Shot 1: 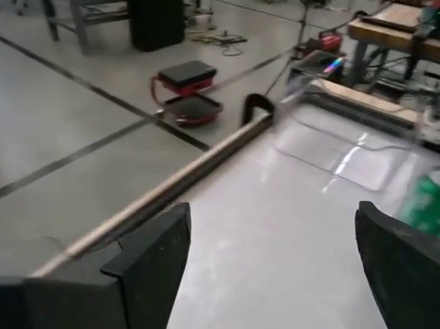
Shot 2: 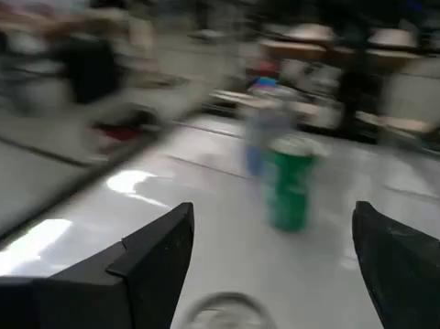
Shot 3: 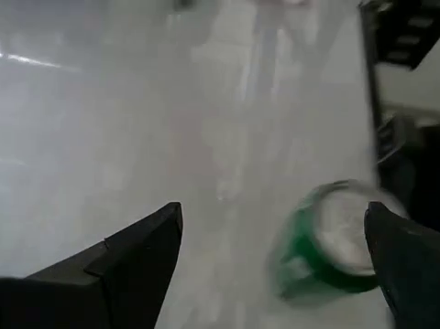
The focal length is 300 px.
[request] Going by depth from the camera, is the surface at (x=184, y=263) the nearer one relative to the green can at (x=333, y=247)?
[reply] no
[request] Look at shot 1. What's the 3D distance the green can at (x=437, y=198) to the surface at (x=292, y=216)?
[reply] Best guess: 20 centimeters.
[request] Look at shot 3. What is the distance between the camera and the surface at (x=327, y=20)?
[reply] Its depth is about 45 centimeters.
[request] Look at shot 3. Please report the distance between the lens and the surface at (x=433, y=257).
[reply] Estimated at 7 centimeters.
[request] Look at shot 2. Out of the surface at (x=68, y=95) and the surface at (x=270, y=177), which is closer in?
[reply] The surface at (x=270, y=177) is nearer the lens.
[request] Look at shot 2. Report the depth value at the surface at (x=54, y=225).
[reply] Its depth is about 44 centimeters.
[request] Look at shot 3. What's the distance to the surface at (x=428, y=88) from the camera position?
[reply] 162 centimeters or so.
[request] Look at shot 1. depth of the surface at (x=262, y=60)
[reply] I'd estimate 350 centimeters.
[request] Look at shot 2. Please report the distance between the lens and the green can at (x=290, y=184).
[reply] Estimated at 35 centimeters.
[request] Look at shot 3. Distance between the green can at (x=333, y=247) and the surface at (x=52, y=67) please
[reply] Around 38 centimeters, point to point.
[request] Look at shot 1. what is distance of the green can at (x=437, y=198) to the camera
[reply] That's 35 centimeters.
